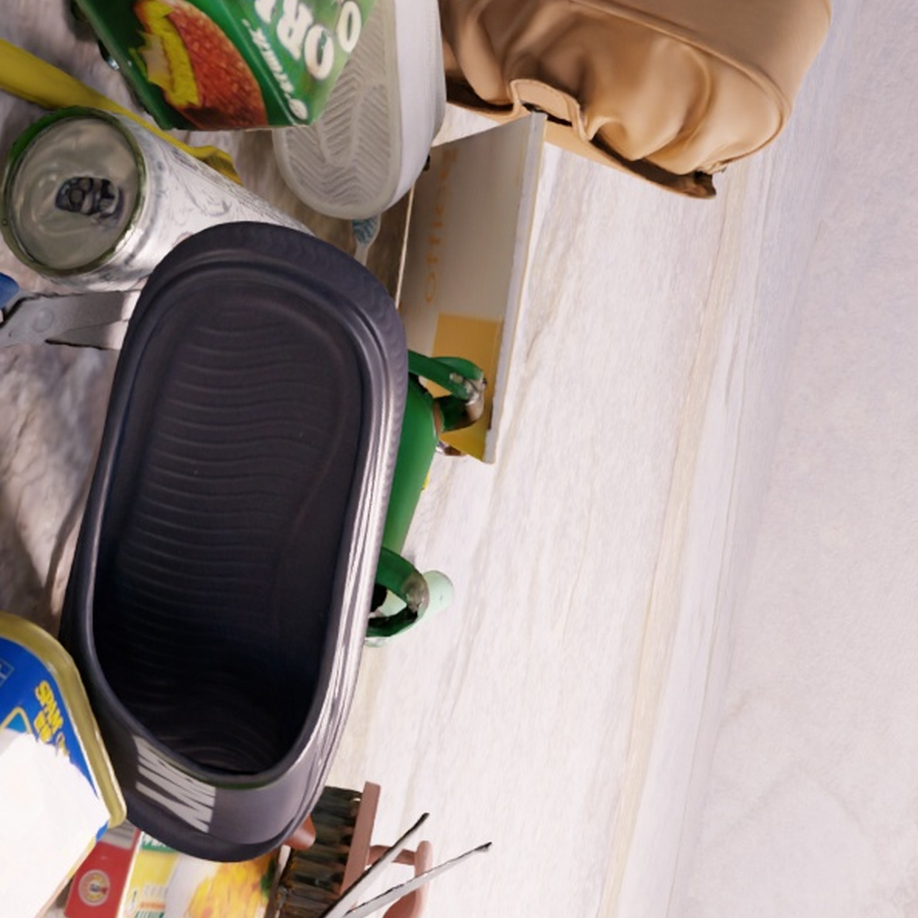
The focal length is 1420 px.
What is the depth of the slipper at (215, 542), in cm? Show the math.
Opposite edges: (295, 230), (174, 849)
Actual span parallel to the image plane ≈ 20.6 cm
Span in the image = sqrt((295 - 174)^2 + (849 - 230)^2) = 631 px
Distance = focal length * actual span / span in the image = 1420 * 20.6 / 631 = 46.4 cm
